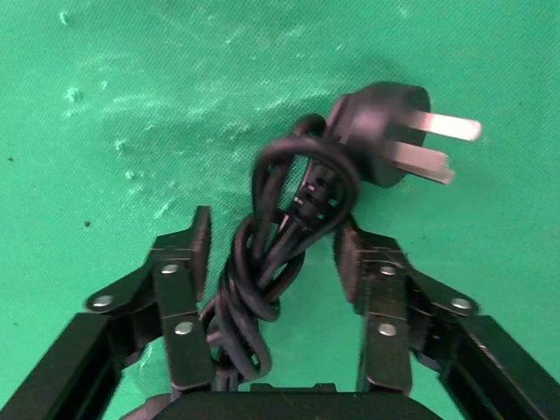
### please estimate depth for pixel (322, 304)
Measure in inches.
Close to 7.7 in.

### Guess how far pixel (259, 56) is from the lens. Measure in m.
The depth is 0.155 m.

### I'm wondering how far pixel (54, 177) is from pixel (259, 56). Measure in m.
It's about 0.111 m.

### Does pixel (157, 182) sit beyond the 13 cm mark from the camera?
yes

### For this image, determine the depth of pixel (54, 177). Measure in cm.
Estimated at 17.4 cm.

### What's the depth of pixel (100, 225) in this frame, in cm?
Pixel (100, 225) sits about 18.2 cm away.

